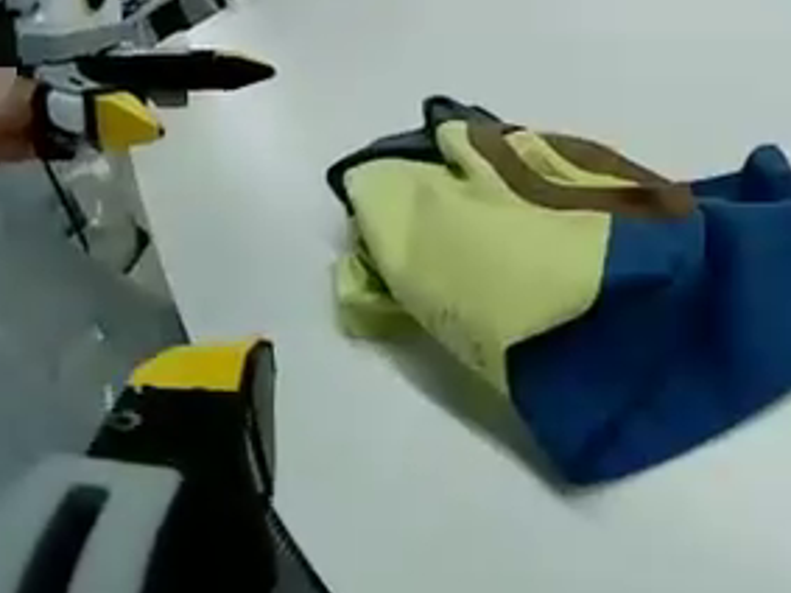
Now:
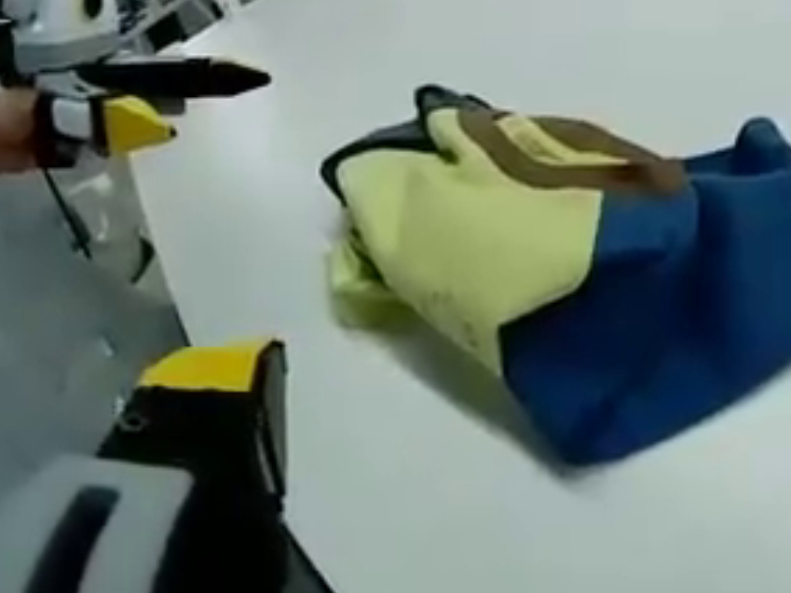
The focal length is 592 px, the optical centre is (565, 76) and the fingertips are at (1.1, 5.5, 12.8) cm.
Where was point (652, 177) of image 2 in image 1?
[661, 201]
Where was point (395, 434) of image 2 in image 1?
[399, 447]
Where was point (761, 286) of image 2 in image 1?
[766, 312]
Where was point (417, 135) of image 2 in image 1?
[425, 145]
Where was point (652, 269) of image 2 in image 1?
[660, 294]
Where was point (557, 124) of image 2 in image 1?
[567, 143]
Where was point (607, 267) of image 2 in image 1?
[616, 291]
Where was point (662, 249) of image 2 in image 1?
[670, 275]
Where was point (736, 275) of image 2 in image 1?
[742, 301]
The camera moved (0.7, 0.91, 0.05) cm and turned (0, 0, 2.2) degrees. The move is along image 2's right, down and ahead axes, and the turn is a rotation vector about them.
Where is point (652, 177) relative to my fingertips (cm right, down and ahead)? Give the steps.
Same point in image 1: (661, 201)
Lens distortion: small
Without the rotation = (661, 201) rotated by (0, 0, -2.2) degrees = (666, 197)
Parallax in y = 197 - 177 = 20 px
Pixels from centre = 197 - 76 = 121 px
Depth = (focal length * move down - pixels from centre * move ahead) / parallax = (592 * 0.91 - 121 * 0.05) / 20 = (538.72 - 6.05) / 20 = 532.67 / 20 = 26.6 cm
Right of the camera = (x - centre x) * depth / focal length = (652 - 565) * 26.6 / 592 = 3.9 cm
Down from the camera = (y - centre y) * depth / focal length = (177 - 76) * 26.6 / 592 = 4.5 cm
Offset = (right, down, depth) - fingertips = (3.9, 4.5, 26.6) - (1.1, 5.5, 12.8) = (2.8, -1.0, 13.8) cm
If I closed now, would that point be between the fingertips? no
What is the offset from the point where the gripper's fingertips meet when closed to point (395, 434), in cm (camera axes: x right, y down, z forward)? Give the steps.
Same point in image 1: (399, 447)
Lens distortion: too large to triangulate
Depth by eye ≈ 21.3 cm
Right of the camera ≈ -7.3 cm
Down from the camera ≈ 15.4 cm
Offset = (right, down, depth) - fingertips = (-7.3, 15.4, 21.3) - (1.1, 5.5, 12.8) = (-8.4, 9.9, 8.5) cm
If I closed now, would that point be between the fingertips? no
